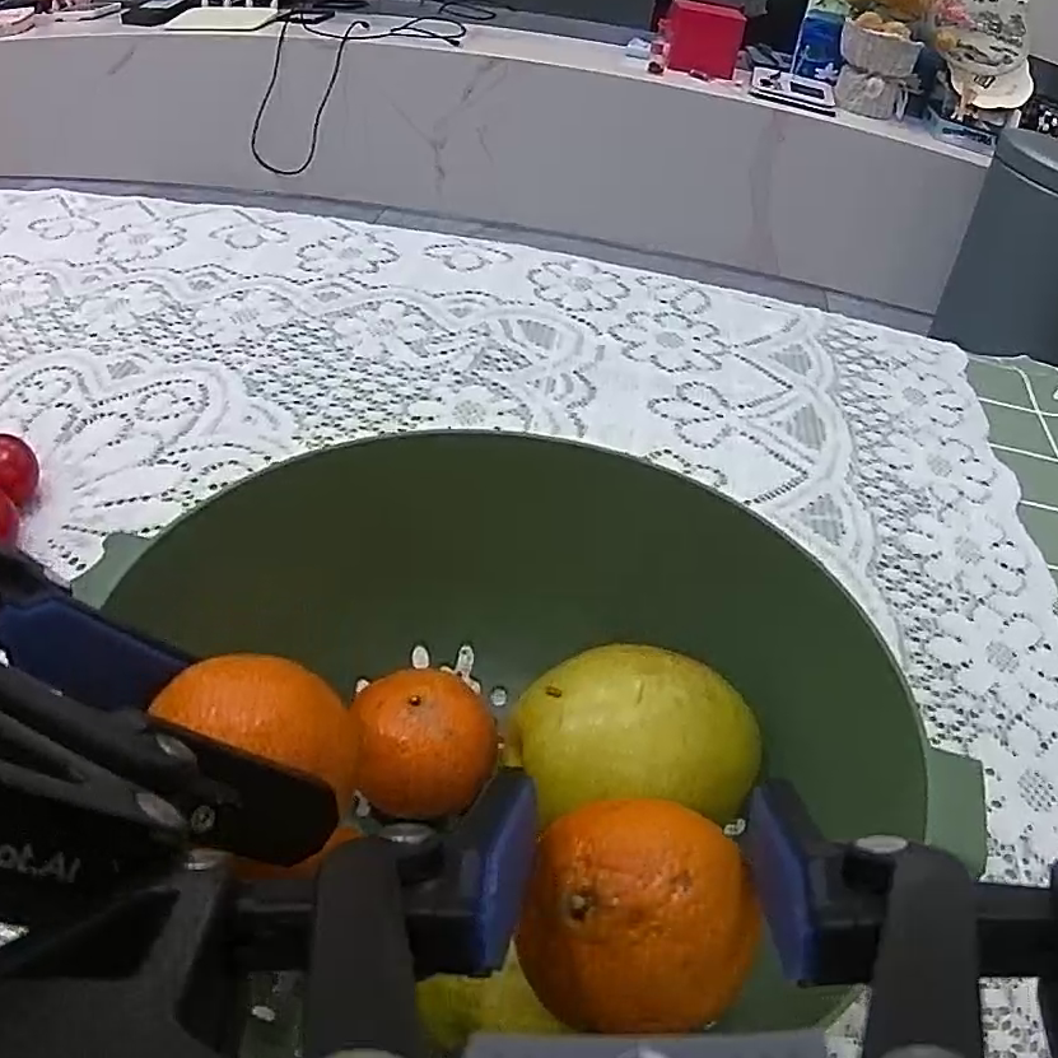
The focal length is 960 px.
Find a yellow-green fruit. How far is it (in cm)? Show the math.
Pixel: (621, 718)
Opposite edges: (507, 734), (759, 734)
Size in the image = 759 − 507 = 252 px
Real size ≈ 6.6 cm
Depth = focal length × real size / size in the image = 960 × 6.6 / 252 = 25.1 cm
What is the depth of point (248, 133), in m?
1.45
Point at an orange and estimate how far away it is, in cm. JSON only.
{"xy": [643, 914], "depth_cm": 12.8}
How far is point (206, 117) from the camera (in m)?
1.43
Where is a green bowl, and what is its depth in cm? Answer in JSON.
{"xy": [516, 546], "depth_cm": 28.2}
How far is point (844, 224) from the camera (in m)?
1.51
